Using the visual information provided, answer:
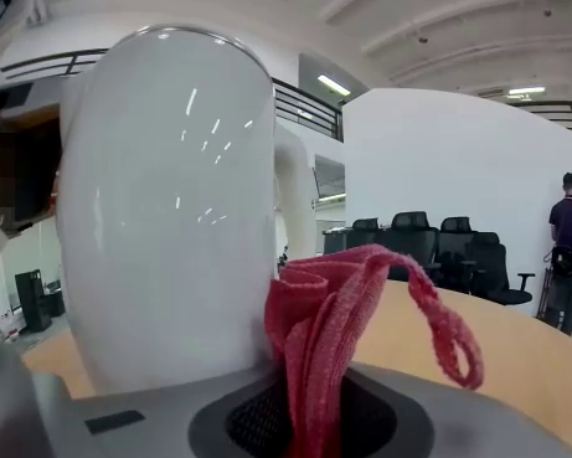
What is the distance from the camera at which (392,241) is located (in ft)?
5.690

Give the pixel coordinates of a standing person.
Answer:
(570, 245)

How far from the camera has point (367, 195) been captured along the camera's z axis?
10.346 feet

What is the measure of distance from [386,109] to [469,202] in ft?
6.939

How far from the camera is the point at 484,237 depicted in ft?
4.743

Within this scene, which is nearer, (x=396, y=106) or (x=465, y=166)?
(x=465, y=166)

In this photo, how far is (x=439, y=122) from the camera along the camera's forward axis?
6.898 feet

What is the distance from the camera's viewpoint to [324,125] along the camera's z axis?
378.1 cm

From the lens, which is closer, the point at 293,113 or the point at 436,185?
the point at 436,185

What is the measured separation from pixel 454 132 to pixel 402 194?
47.35 inches

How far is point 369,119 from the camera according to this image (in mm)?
3140

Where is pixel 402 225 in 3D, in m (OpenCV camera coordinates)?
(1.115, -0.068, 1.618)

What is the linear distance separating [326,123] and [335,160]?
0.972 metres

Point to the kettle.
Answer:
(168, 207)

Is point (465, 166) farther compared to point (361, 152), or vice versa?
point (361, 152)

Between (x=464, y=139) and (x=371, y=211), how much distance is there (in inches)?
71.60

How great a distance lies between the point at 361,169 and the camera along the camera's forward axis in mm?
3269

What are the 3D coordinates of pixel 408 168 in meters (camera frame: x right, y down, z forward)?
(1.838, -1.008, 2.530)

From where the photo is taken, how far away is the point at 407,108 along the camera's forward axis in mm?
2512

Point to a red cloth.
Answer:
[325,314]
